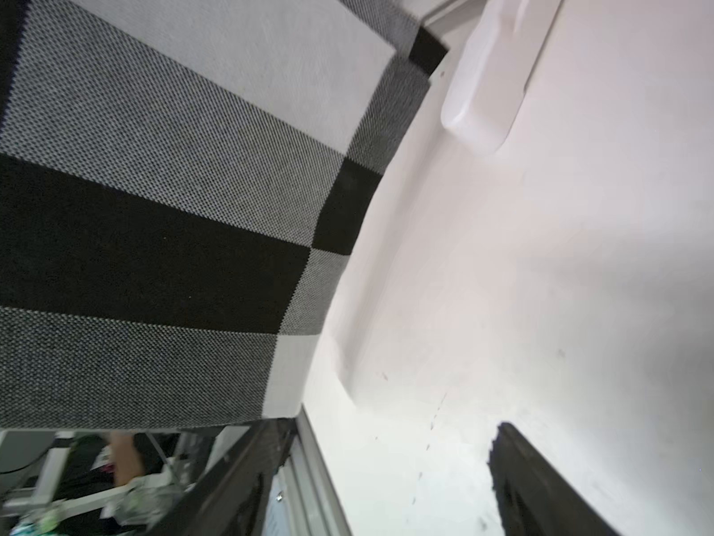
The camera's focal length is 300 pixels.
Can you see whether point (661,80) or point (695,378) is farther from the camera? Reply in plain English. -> Between point (661,80) and point (695,378), the more distant from the lens is point (661,80).
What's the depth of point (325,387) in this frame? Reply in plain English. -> The distance from the camera to point (325,387) is 14.0 inches.
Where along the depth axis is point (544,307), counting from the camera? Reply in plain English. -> Point (544,307) lies at roughly 6.0 inches from the camera.
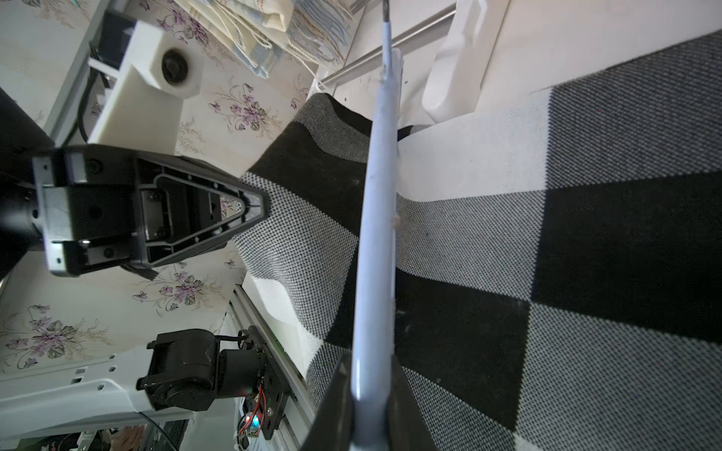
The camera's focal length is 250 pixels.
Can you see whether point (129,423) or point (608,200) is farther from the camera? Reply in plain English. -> Between point (129,423) and point (608,200), the more distant from the lens is point (129,423).
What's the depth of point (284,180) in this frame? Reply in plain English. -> The distance from the camera to point (284,180) is 6.7 inches.
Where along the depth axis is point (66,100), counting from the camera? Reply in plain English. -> Point (66,100) lies at roughly 17.7 inches from the camera.
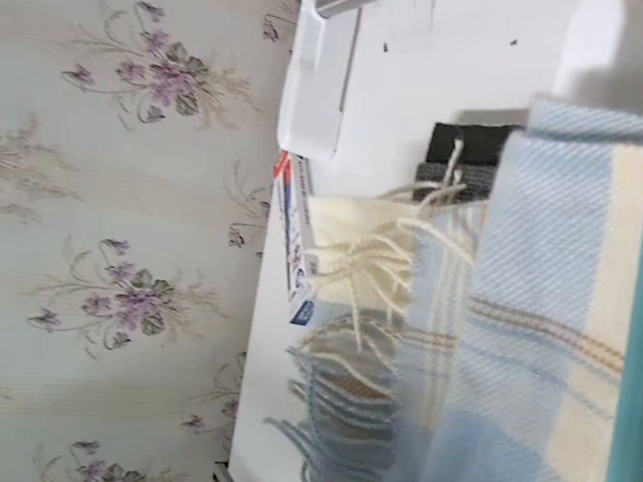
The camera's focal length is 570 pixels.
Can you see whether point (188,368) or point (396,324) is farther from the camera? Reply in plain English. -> Between point (188,368) and point (396,324), the more distant from the lens is point (188,368).
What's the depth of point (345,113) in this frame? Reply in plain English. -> The distance from the camera to point (345,113) is 21.7 inches.
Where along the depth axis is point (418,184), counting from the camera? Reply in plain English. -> Point (418,184) lies at roughly 14.3 inches from the camera.
